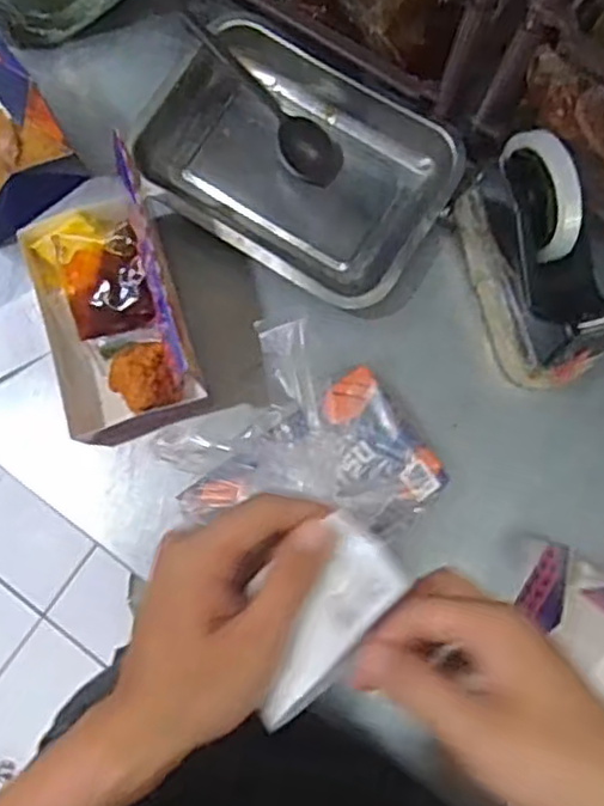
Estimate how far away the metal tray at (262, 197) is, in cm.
67.7
